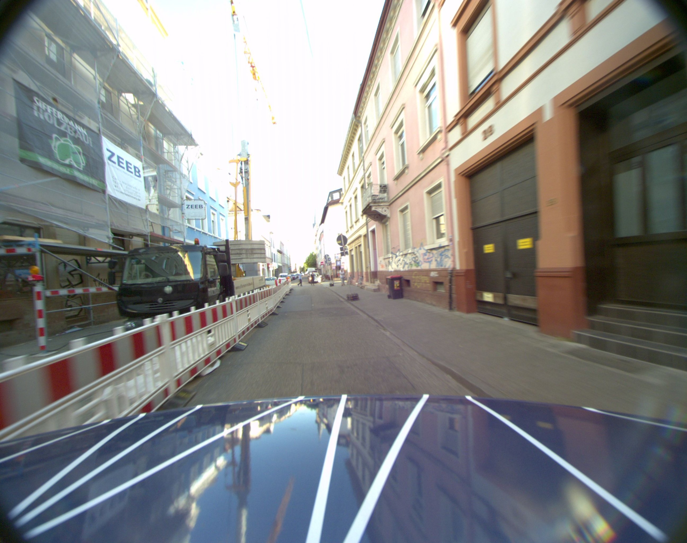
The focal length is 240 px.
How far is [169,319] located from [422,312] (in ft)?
24.0

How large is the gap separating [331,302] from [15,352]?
34.0 ft

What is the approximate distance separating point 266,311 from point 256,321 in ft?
4.01

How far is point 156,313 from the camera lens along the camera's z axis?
6246 millimetres

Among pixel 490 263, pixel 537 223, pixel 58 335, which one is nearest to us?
pixel 537 223

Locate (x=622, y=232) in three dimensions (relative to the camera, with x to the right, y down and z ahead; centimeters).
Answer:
(431, -65, 374)

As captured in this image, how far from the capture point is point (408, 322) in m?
6.94

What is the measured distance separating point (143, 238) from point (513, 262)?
43.3 feet

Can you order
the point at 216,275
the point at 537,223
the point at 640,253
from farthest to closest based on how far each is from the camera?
1. the point at 216,275
2. the point at 537,223
3. the point at 640,253

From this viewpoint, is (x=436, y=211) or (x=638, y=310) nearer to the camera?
(x=638, y=310)

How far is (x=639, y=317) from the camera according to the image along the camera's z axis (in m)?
3.59

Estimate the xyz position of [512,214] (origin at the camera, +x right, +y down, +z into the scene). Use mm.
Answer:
(3602, -1279, 5165)

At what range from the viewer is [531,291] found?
4.90m

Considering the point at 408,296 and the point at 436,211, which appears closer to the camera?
the point at 436,211

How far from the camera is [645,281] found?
3.56 m

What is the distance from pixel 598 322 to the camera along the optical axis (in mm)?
3865

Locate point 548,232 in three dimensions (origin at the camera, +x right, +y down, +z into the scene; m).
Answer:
(3.53, -0.73, 4.17)

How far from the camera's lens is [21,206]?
578 cm

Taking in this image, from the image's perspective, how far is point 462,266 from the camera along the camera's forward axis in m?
6.63

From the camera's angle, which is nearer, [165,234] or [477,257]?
[477,257]

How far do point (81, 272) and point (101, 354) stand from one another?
955cm

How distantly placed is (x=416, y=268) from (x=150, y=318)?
8.51m

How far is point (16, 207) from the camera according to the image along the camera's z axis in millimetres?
5686
